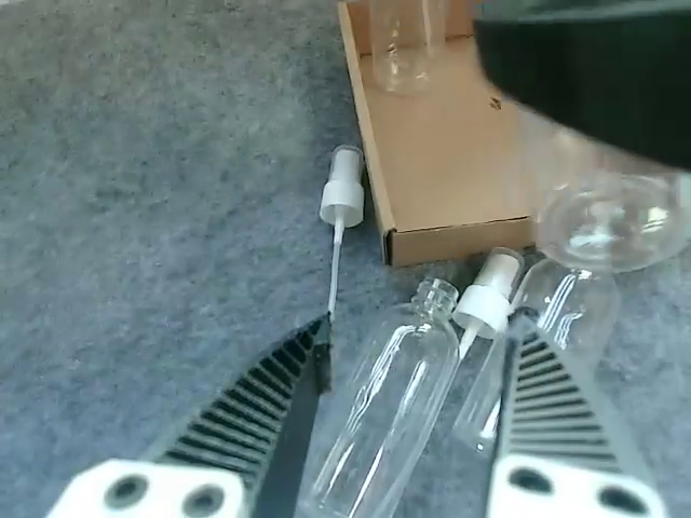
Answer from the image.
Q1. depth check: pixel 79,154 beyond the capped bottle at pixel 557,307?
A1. yes

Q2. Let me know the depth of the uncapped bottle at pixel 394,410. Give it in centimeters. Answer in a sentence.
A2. The z-distance from the camera to the uncapped bottle at pixel 394,410 is 22.4 centimeters.

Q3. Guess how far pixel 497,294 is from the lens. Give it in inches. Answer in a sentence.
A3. The camera sees pixel 497,294 at a depth of 8.8 inches.

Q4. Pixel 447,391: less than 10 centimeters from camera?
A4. no

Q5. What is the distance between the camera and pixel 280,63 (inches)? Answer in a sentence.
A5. Measured from the camera, pixel 280,63 is 12.3 inches away.

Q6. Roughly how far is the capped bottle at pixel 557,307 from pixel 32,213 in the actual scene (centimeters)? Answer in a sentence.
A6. The straight-line distance between the capped bottle at pixel 557,307 and pixel 32,213 is 29.4 centimeters.

